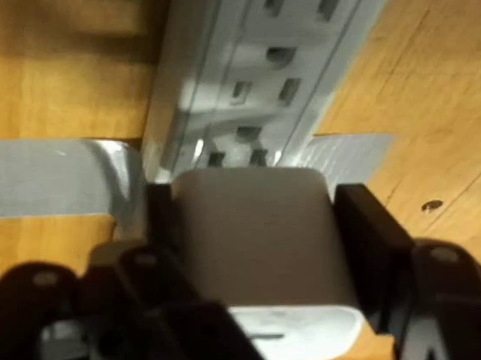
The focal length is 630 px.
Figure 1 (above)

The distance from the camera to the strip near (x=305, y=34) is 6.0 in.
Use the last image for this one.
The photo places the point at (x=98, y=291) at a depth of 4.7 in.
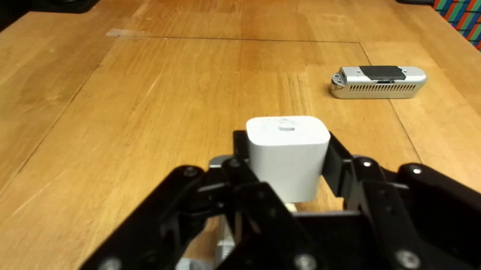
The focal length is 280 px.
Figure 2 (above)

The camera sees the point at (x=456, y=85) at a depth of 12.4 in.
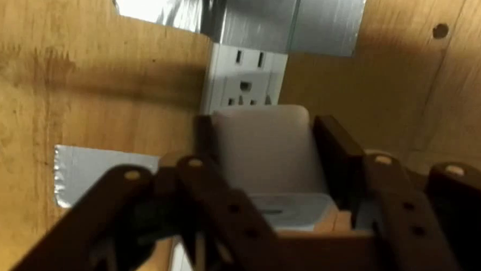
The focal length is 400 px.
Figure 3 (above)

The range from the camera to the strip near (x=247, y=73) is 9.1 in.
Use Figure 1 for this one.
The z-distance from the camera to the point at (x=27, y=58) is 6.9 in.
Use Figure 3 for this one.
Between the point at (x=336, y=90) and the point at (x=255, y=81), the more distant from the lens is the point at (x=336, y=90).
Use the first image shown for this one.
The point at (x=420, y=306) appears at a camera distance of 4.4 in.
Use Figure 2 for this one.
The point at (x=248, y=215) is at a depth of 3.5 in.
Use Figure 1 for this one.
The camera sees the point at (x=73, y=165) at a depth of 8.6 in.
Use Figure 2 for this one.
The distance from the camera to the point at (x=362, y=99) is 11.6 in.
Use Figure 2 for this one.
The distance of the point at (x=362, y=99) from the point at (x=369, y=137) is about 2.3 in.
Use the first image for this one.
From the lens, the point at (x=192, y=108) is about 6.4 in away.
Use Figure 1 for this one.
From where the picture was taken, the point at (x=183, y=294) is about 4.3 in away.
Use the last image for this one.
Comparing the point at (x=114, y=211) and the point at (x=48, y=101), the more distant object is the point at (x=48, y=101).
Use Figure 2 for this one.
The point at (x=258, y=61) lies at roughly 13.5 in from the camera.
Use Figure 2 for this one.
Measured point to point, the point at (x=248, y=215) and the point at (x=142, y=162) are 6.3 in apart.
